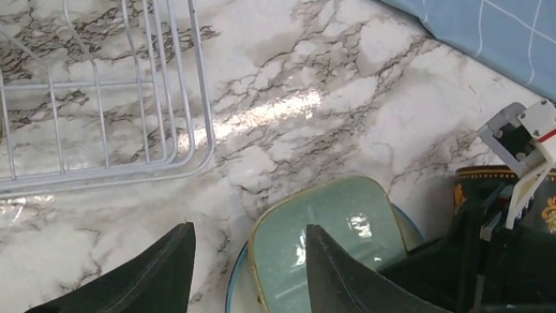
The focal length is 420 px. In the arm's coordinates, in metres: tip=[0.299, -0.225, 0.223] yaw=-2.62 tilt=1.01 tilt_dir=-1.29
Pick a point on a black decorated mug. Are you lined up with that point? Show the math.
Black decorated mug: at (554, 209)
Going straight down, the gripper lands at: (168, 227)
Gap right in the image ≈ 0.306 m
Gap up in the image ≈ 0.013 m
Image right, in the arm's axes = (cos(yaw), sin(yaw)) = (cos(-2.62), sin(-2.62)) = (-0.867, -0.498)
Image up, in the arm's axes = (-sin(yaw), cos(yaw)) = (0.498, -0.867)
Move = gap right * image right + gap up * image up = 0.306 * (-0.867, -0.498) + 0.013 * (0.498, -0.867) = (-0.259, -0.164) m
Target = tip + move = (0.299, -0.225) + (-0.259, -0.164) = (0.040, -0.389) m
Length of the move = sqrt((-0.259)^2 + (-0.164)^2) = 0.307 m
Lined up (within 0.02 m)? 0.307 >= 0.02, so no
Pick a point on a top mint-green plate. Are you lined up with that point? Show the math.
Top mint-green plate: at (351, 206)
Going straight down, the gripper lands at: (168, 227)
Gap right in the image ≈ 0.145 m
Gap up in the image ≈ 0.017 m
Image right, in the arm's axes = (cos(yaw), sin(yaw)) = (cos(-2.62), sin(-2.62)) = (-0.867, -0.498)
Image up, in the arm's axes = (-sin(yaw), cos(yaw)) = (0.498, -0.867)
Move = gap right * image right + gap up * image up = 0.145 * (-0.867, -0.498) + 0.017 * (0.498, -0.867) = (-0.117, -0.087) m
Target = tip + move = (0.299, -0.225) + (-0.117, -0.087) = (0.182, -0.312) m
Length of the move = sqrt((-0.117)^2 + (-0.087)^2) = 0.146 m
Lined up (within 0.02 m)? 0.146 >= 0.02, so no
